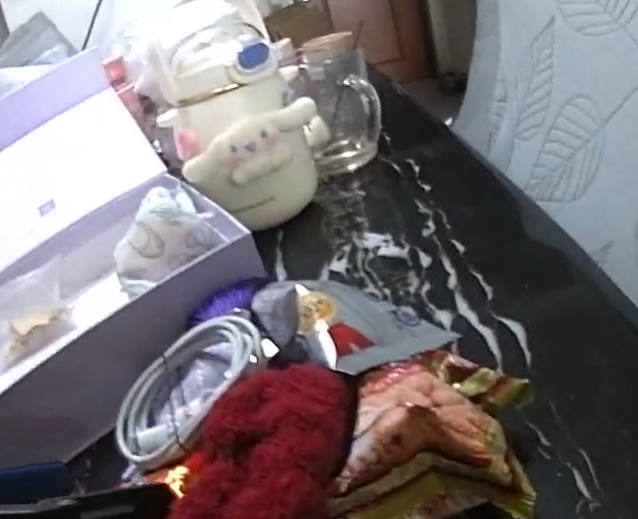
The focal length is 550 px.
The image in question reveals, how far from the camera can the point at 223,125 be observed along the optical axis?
1.253 feet

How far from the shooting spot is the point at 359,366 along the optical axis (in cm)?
19.6

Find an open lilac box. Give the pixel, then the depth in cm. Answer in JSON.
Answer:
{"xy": [37, 297], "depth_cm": 40.6}

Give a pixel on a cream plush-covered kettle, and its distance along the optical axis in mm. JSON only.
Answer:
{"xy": [243, 144], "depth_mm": 376}

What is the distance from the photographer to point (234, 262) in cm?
29.9

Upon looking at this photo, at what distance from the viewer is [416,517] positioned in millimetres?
162

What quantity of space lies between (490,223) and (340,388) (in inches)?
8.32

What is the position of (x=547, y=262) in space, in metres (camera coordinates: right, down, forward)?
(0.129, -0.002, 0.297)

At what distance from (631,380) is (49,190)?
0.501 meters

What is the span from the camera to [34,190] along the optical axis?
0.493 meters

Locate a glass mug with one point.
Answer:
[341,108]

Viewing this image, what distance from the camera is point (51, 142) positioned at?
54.5cm

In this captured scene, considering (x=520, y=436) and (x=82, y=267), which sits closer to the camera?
(x=520, y=436)

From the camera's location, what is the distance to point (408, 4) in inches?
146.68

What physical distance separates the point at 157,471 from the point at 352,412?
0.090 metres

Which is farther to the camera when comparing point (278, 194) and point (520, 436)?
point (278, 194)

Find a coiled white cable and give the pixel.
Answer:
[189, 377]

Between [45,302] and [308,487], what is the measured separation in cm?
34.5

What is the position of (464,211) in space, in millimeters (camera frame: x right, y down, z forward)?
(99, -35, 375)

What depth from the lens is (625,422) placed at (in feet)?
0.612

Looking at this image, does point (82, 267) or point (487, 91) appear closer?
point (82, 267)

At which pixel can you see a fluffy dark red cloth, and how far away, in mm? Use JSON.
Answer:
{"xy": [270, 476], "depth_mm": 144}
